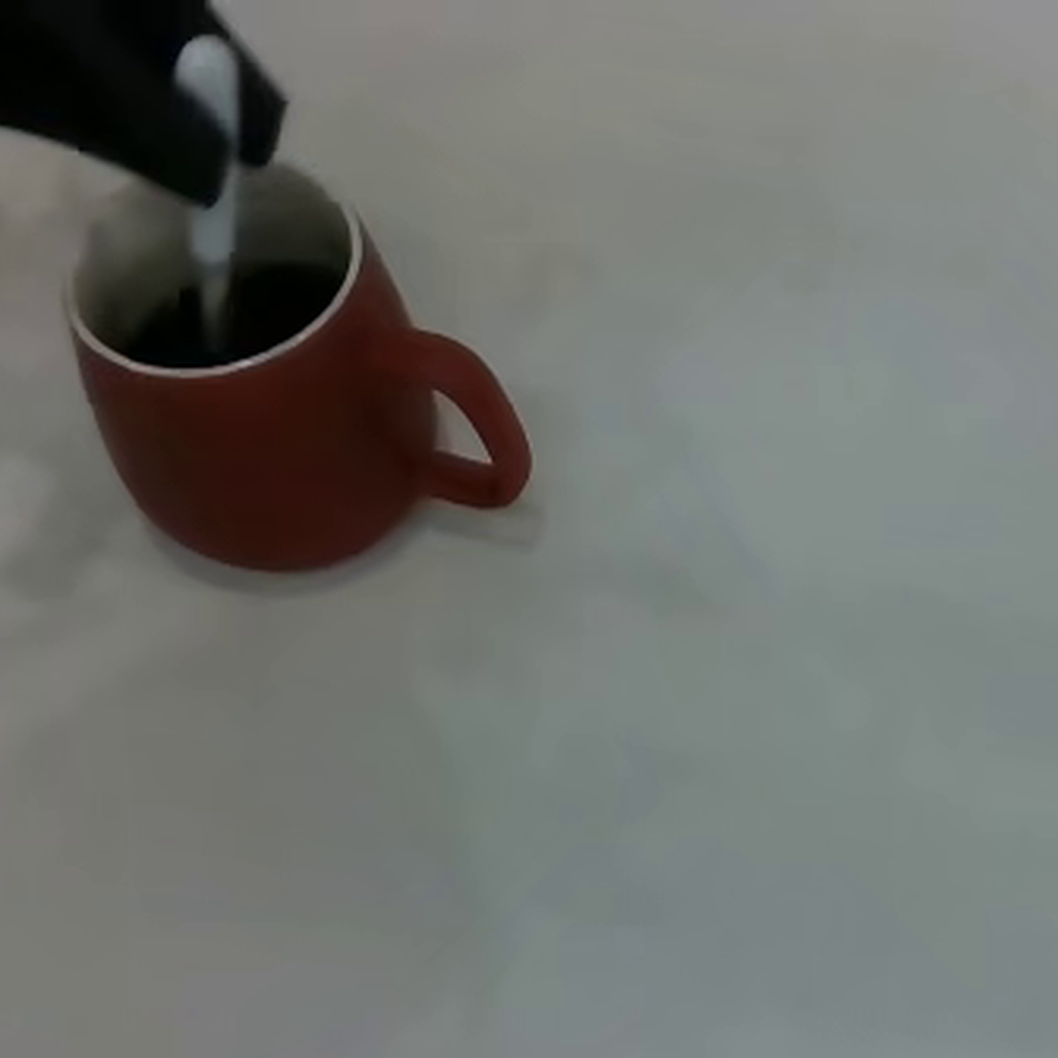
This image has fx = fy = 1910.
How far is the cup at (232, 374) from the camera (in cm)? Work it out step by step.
Physical size ≈ 8.7 cm
Edge pixels: (99, 420), (406, 316)
Size in the image = sqrt((406 - 99)^2 + (420 - 316)^2) = 324 px
Depth = focal length * physical size / size in the image = 1910 * 8.7 / 324 = 51.3 cm
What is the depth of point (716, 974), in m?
0.506
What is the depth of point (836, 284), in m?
0.630
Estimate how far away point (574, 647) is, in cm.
55.9
